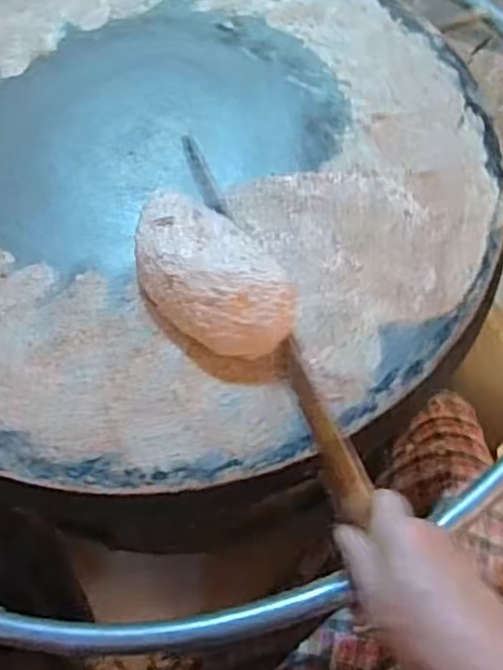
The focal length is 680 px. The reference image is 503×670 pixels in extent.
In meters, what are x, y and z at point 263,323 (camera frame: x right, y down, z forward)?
(0.006, -0.011, 0.491)

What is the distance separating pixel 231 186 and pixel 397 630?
369 millimetres

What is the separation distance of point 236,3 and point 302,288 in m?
0.369

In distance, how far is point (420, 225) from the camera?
0.585m

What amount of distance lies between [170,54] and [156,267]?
0.950 ft

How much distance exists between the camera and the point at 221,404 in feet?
1.669

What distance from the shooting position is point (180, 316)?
51.3cm

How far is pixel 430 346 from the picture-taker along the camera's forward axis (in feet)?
1.755

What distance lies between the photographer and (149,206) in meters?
0.549

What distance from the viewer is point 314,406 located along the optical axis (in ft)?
1.598

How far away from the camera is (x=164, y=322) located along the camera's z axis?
53.1cm

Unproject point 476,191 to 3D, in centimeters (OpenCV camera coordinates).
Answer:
(19.2, -12.8, 60.3)

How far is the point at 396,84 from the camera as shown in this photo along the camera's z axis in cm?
65.7

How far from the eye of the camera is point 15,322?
1.743 feet

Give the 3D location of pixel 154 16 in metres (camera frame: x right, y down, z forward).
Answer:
(-0.108, -0.352, 0.709)

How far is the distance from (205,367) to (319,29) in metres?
0.400
